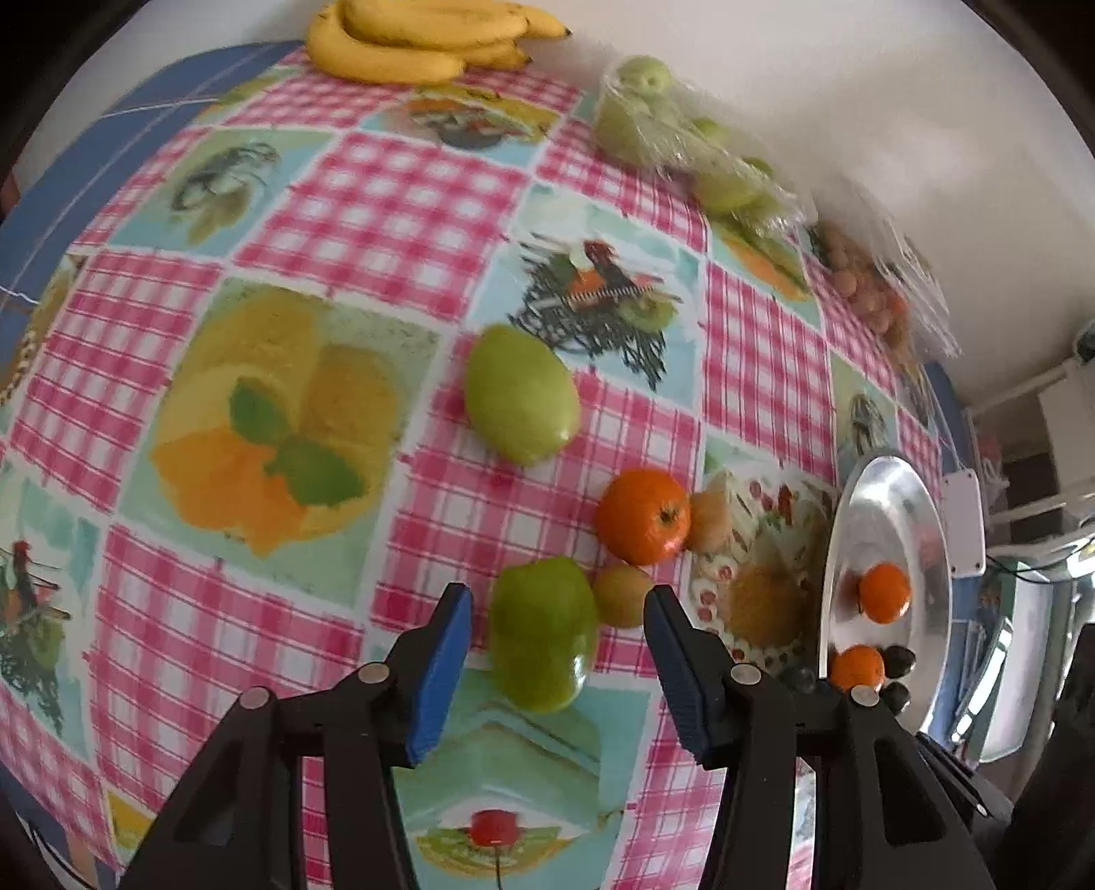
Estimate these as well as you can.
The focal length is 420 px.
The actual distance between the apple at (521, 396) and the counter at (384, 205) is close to 5.6 inches.
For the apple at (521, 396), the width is 1.9 inches.
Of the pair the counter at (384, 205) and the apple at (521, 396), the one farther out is the counter.
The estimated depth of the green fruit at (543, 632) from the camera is 5.0 inches.
